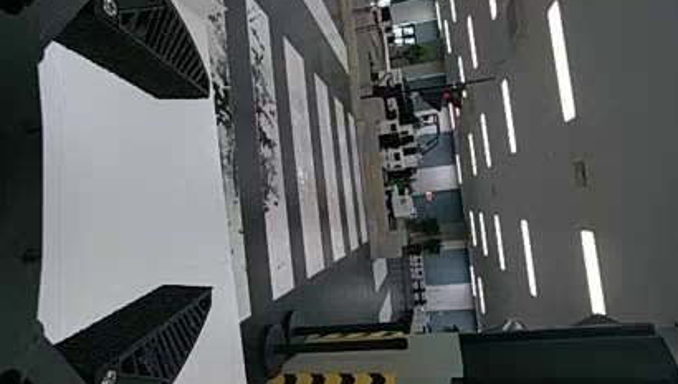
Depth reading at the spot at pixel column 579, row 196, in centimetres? Roughly 374 cm from the viewpoint.
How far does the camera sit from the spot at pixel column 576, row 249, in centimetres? 396 cm or so.
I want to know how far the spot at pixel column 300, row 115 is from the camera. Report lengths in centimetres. Roughly 356 cm.
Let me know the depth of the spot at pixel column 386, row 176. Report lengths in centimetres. It's 986 cm away.
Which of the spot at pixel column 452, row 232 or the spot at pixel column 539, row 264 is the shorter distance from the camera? Going with the spot at pixel column 539, row 264.
